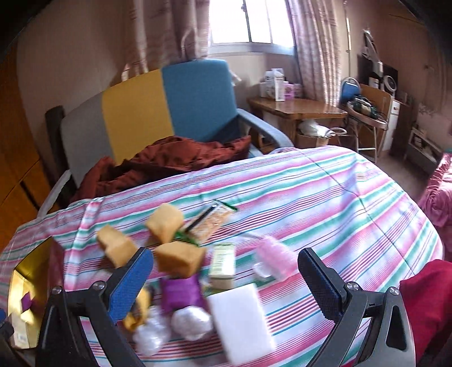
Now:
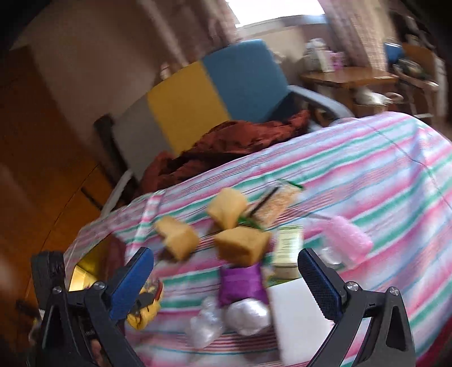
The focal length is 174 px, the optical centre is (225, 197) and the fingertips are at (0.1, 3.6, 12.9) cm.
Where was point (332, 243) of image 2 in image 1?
[262, 259]
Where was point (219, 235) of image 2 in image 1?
[159, 248]
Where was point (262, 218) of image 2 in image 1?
[197, 235]
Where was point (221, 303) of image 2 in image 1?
[164, 312]
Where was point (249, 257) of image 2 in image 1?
[187, 270]
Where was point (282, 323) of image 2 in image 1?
[224, 327]
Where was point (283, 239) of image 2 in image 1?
[218, 254]
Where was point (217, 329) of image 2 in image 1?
[165, 336]
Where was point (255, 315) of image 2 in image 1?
[199, 321]
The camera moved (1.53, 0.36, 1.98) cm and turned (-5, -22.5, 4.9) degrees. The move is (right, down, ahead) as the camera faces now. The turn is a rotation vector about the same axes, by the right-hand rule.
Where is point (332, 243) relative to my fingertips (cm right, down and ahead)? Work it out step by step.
Match in image 1: (262, 259)
Lens distortion: too large to triangulate
Depth by eye ~ 18.4 cm
Right of the camera ~ 13.5 cm
Down from the camera ~ 5.8 cm
Offset = (right, down, depth) - fingertips = (13.5, 5.8, 18.4) - (0.1, 3.6, 12.9) = (13.4, 2.2, 5.5) cm
Would closing now pinch that exact spot? no
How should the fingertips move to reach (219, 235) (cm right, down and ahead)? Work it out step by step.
Match in image 1: (159, 248)
Lens distortion: too large to triangulate
Depth by eye ~ 23.3 cm
Right of the camera = (x - centre x) * depth / focal length = (219 - 225) * 23.3 / 174 = -0.8 cm
Down from the camera = (y - centre y) * depth / focal length = (235 - 197) * 23.3 / 174 = 5.1 cm
Offset = (right, down, depth) - fingertips = (-0.8, 5.1, 23.3) - (0.1, 3.6, 12.9) = (-0.9, 1.5, 10.4) cm
Would closing now pinch that exact spot? no
